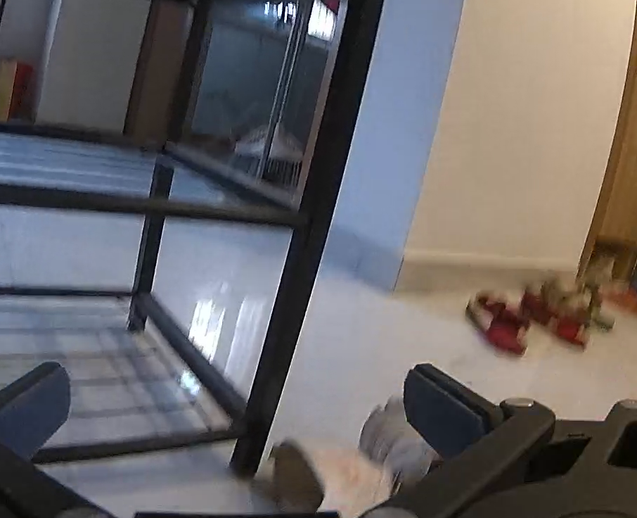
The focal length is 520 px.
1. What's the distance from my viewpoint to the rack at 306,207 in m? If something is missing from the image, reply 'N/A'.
About 0.42 meters
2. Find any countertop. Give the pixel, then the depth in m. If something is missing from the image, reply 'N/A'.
N/A
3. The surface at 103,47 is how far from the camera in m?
About 2.28 meters
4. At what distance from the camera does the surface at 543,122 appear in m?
About 1.32 meters
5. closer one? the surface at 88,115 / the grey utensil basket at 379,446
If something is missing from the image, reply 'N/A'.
N/A
